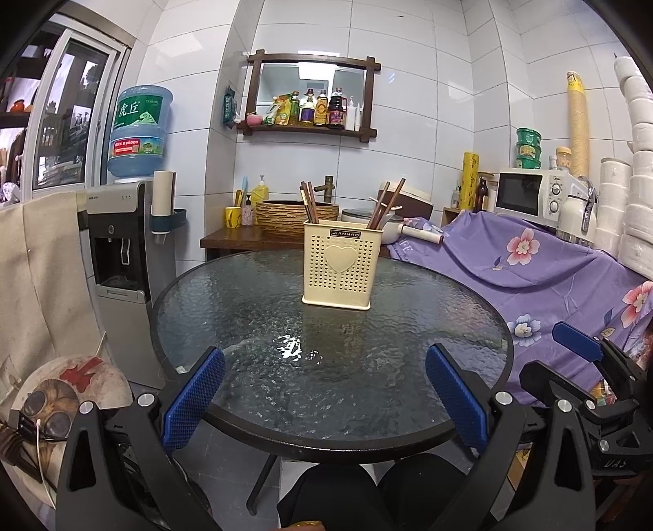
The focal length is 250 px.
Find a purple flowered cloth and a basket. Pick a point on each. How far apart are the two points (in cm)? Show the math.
Purple flowered cloth: pixel (540, 281), depth ≈ 61.4 cm
Basket: pixel (341, 251), depth ≈ 44.3 cm
Offset in the image plane ≈ 70.2 cm
Depth offset = 61.4 − 44.3 = 17.1 cm
Total distance = √(offset in the image plane² + depth offset²) = √(70.2² + 17.1²) = 72.3 cm
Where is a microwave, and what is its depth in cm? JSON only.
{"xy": [534, 196], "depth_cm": 76.7}
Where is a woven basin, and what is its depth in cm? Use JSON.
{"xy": [280, 218], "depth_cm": 98.8}
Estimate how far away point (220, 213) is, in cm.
116.4
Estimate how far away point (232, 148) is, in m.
1.19
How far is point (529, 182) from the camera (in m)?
0.78
